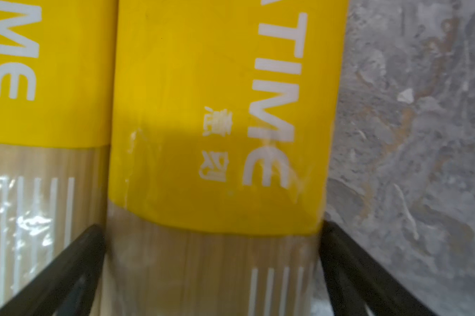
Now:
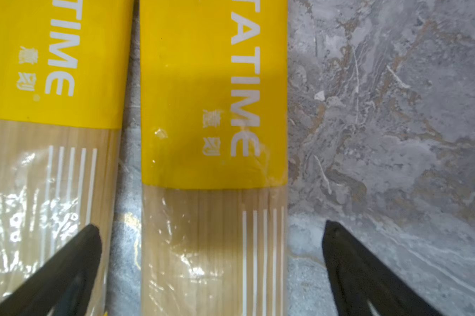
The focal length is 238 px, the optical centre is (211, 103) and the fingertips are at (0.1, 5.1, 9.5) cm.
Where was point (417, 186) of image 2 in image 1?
out of view
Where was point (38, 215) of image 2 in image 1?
out of view
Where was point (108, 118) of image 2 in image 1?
[90, 131]
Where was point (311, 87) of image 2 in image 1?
[393, 83]
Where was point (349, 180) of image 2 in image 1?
[447, 221]
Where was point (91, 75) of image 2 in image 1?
[61, 67]
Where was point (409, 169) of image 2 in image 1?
out of view
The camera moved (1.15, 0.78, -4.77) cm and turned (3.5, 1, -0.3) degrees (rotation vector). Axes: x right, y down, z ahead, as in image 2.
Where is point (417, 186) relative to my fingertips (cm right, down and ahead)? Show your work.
In image 1: out of view, so can't triangulate
Depth ≈ 14.1 cm
Right of the camera ≈ 12.3 cm
Down from the camera ≈ 4.6 cm
Offset = (right, down, depth) - fingertips = (12.3, 4.6, 14.1) - (0.1, 5.1, 9.5) = (12.2, -0.5, 4.6) cm
Is that point where the fingertips would close? no
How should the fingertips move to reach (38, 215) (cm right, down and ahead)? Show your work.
In image 1: out of view, so can't triangulate
Depth ≈ 13.2 cm
Right of the camera ≈ -9.6 cm
Down from the camera ≈ 5.8 cm
Offset = (right, down, depth) - fingertips = (-9.6, 5.8, 13.2) - (0.1, 5.1, 9.5) = (-9.7, 0.7, 3.7) cm
Is that point where the fingertips would close? no
